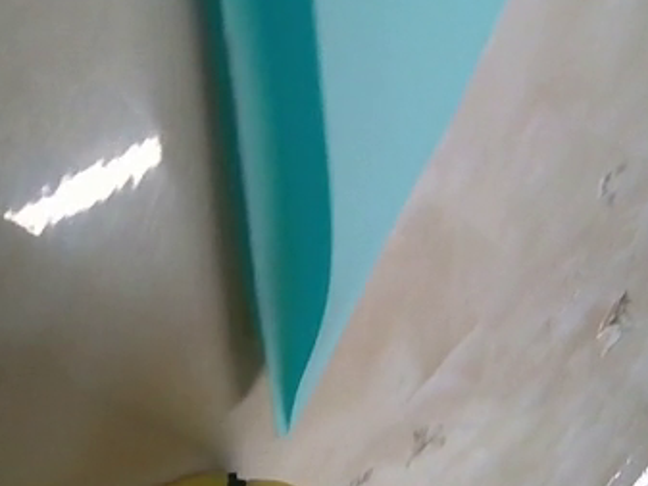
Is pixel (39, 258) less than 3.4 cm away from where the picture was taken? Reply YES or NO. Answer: NO.
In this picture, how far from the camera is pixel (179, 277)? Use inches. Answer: It's about 2.9 in away.
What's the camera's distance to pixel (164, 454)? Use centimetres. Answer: 8.3 cm.
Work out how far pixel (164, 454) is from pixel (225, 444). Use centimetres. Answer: Estimated: 0.9 cm.
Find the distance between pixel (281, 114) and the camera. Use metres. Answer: Estimated at 0.074 m.
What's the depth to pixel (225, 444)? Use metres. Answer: Roughly 0.090 m.
